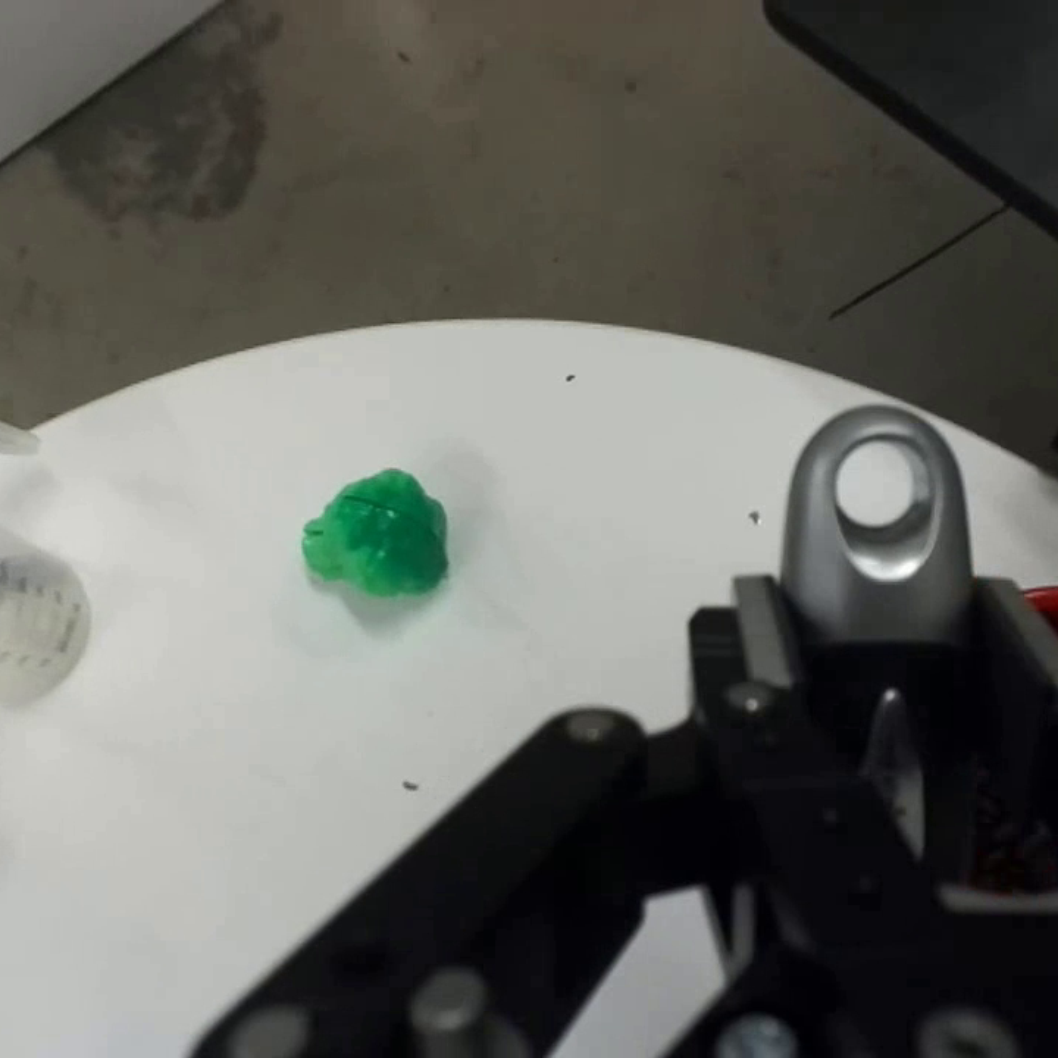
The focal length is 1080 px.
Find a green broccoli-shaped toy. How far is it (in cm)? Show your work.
Position in the image: (379, 538)
Endpoints: (303, 535), (447, 535)
Size in the image = 447 - 303 = 144 px
True size ~ 5.8 cm
Depth = focal length * true size / size in the image = 1080 * 5.8 / 144 = 43.5 cm
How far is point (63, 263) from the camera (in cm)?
149.1
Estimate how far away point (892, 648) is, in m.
0.147
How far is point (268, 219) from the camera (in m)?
1.457
